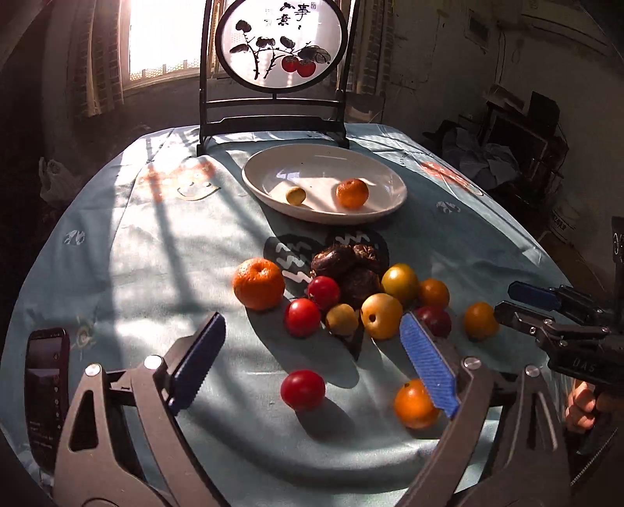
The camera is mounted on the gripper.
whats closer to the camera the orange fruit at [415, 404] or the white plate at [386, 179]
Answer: orange fruit
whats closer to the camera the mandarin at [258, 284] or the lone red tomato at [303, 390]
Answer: lone red tomato
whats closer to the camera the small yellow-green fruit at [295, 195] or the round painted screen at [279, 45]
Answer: small yellow-green fruit
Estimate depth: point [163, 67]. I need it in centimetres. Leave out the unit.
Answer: 71.6
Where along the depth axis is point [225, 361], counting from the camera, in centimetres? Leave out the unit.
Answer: 16.5
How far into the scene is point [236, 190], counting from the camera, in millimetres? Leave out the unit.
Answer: 346
